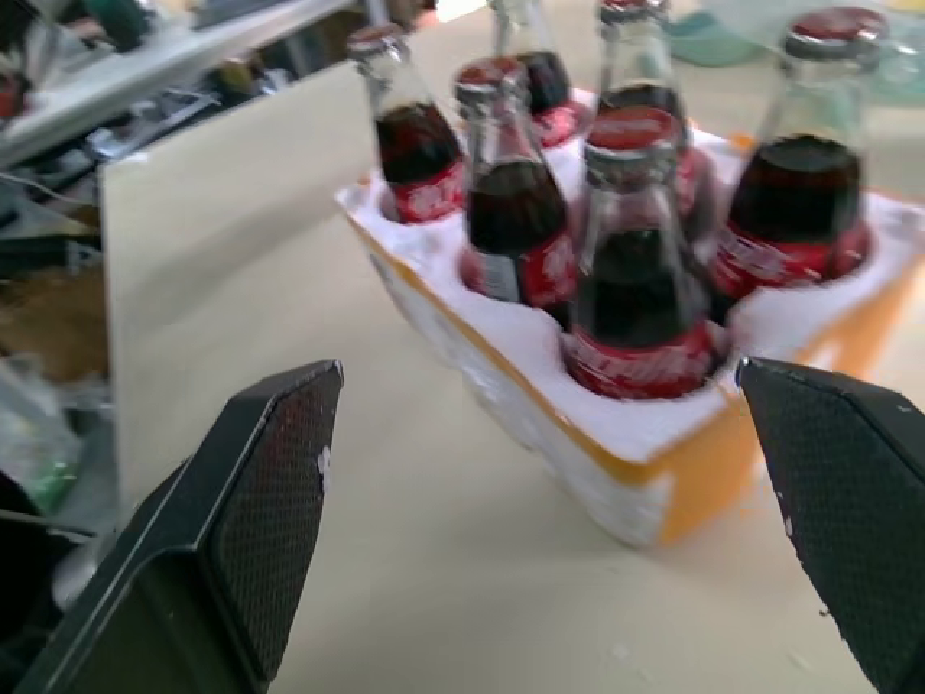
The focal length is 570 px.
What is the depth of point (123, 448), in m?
0.380
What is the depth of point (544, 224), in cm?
22.1
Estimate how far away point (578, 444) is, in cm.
19.3
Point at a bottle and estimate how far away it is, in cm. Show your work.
Pixel: (422, 159)
Endpoints: (375, 132), (438, 112)
Apparent size = √((438 - 375)² + (132 - 112)²) = 66 px
Actual size ≈ 3.3 cm
Distance = focal length × actual size / apparent size = 570 × 3.3 / 66 = 28.5 cm
